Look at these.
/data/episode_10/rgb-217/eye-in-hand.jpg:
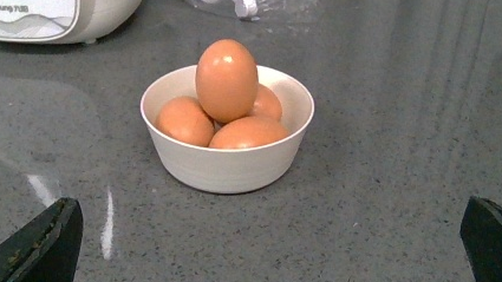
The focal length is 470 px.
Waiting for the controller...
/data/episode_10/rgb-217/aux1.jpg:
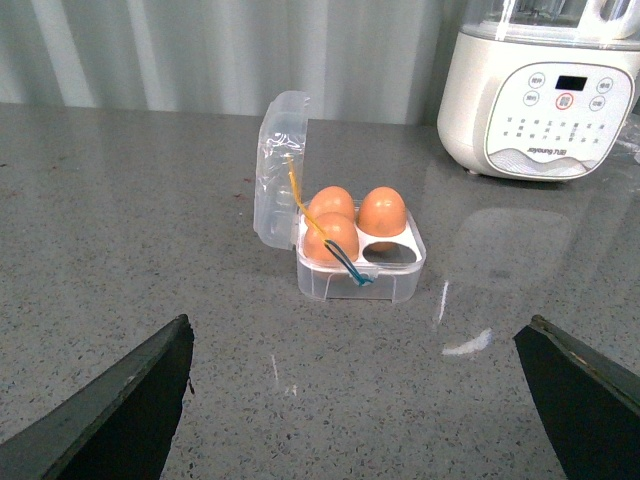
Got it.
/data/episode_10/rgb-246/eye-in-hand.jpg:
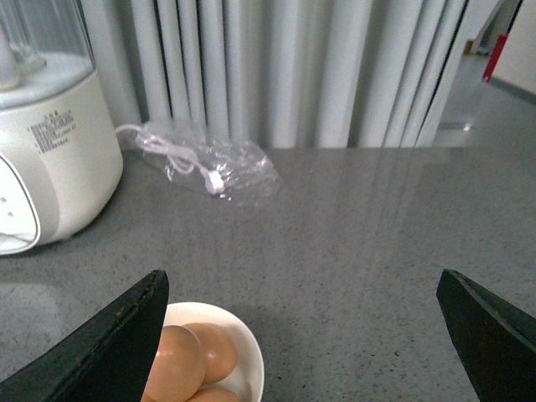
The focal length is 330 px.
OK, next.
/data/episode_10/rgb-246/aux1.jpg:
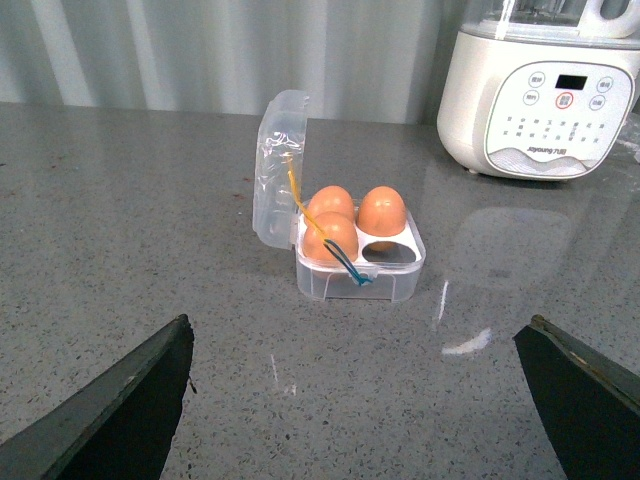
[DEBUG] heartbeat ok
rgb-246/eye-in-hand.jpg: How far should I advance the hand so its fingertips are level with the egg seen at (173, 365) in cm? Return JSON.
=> {"value_cm": 4.7}
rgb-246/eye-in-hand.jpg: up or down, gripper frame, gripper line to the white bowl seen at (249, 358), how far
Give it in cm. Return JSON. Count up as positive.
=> {"up_cm": -14.6}
